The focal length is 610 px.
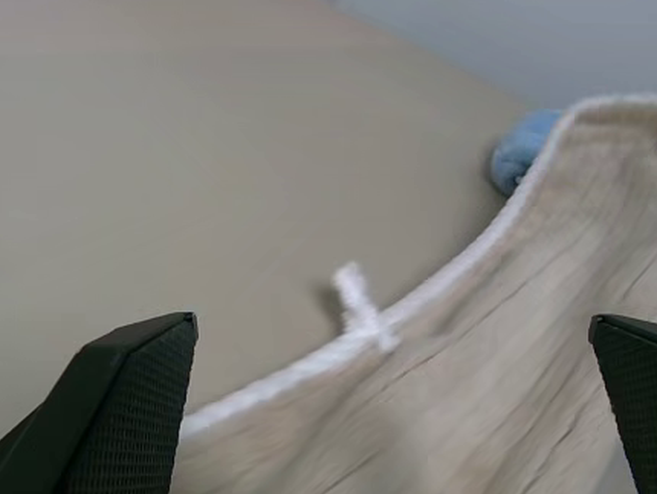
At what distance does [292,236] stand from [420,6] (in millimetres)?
677

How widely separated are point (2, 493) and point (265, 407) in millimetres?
135

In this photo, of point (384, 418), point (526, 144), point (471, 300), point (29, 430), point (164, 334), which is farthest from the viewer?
point (526, 144)

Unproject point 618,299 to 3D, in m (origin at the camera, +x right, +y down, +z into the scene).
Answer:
(0.143, 0.026, 0.296)

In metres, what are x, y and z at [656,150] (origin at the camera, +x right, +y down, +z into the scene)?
(0.193, -0.057, 0.356)

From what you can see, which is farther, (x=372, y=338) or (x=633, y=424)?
(x=372, y=338)

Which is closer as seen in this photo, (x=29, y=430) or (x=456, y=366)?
(x=29, y=430)

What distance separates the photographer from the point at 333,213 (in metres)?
0.319

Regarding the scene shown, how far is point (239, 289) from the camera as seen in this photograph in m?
0.241

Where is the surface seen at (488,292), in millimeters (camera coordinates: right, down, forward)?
(72, 21, 272)

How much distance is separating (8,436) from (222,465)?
0.357 ft

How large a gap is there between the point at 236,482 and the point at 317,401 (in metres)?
0.042

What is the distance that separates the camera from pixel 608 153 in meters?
0.369

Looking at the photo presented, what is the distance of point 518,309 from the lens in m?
0.265

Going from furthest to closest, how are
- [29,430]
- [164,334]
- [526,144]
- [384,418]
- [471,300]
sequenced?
[526,144] > [471,300] > [384,418] > [164,334] > [29,430]

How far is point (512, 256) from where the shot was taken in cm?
30.6

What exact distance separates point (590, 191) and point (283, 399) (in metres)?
0.251

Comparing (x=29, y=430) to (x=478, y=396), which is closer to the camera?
(x=29, y=430)

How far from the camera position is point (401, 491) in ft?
0.565

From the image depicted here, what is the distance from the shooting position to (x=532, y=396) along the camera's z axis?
22.2cm

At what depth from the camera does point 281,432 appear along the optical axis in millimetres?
181

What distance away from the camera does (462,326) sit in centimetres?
24.6
